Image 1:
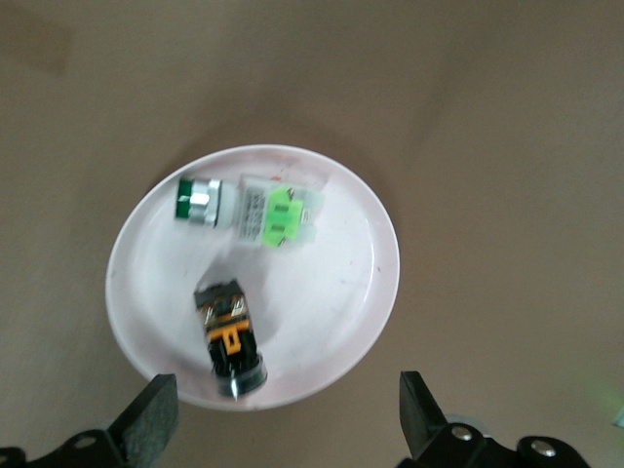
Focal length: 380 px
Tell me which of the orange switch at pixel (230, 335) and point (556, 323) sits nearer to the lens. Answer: the orange switch at pixel (230, 335)
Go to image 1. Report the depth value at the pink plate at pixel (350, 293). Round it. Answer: 28cm
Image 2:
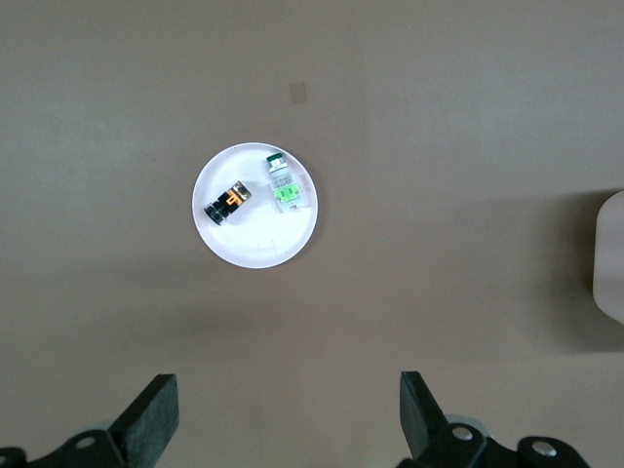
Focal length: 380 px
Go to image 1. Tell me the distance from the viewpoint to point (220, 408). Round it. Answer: 29cm
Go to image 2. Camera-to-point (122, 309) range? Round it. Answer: 60cm
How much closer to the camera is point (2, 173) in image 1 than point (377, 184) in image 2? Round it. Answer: 37cm
